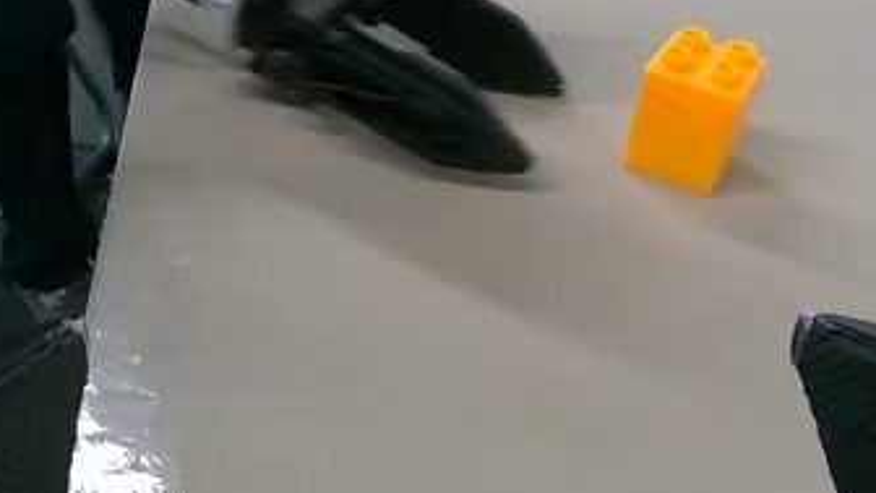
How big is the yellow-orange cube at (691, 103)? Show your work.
True size ≈ 4.5 cm
Edges: (665, 179), (714, 41)
Size in the image = √((714 - 665)² + (179 - 41)²) = 146 px
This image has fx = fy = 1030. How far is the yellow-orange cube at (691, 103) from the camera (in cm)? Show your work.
Distance from the camera = focal length × true size / size in the image = 1030 × 4.5 / 146 = 31.7 cm
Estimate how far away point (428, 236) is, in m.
0.306
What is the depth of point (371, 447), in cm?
24.0
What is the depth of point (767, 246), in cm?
30.4
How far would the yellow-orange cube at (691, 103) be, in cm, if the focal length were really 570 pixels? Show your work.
Distance from the camera = focal length × true size / size in the image = 570 × 4.5 / 146 = 17.6 cm
